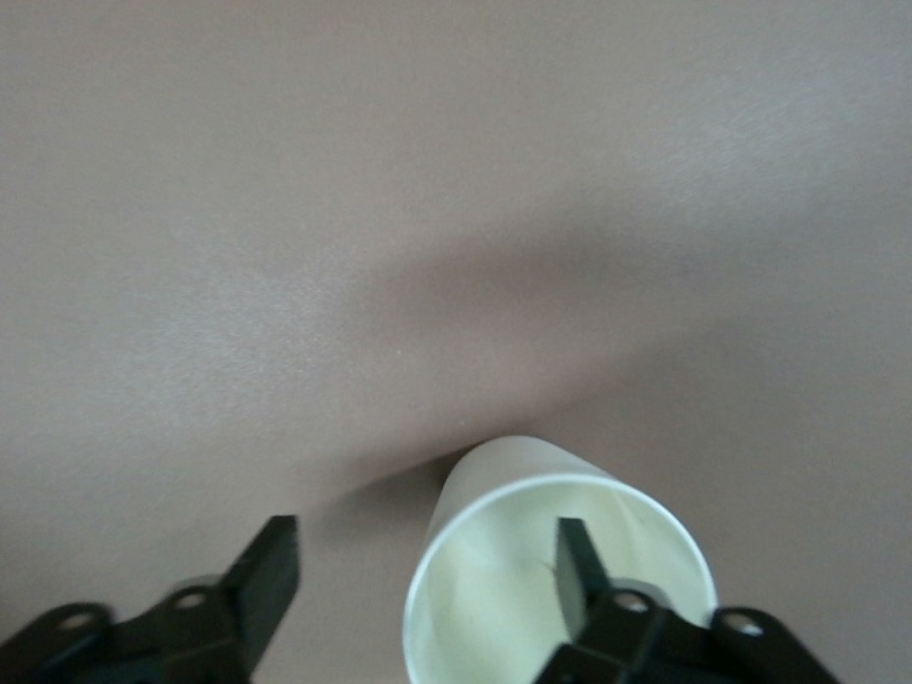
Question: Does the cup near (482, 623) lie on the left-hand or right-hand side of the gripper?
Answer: right

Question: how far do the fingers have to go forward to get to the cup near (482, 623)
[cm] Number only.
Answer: 1.7

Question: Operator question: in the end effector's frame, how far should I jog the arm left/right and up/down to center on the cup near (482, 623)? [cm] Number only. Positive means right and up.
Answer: 1.8, -3.2

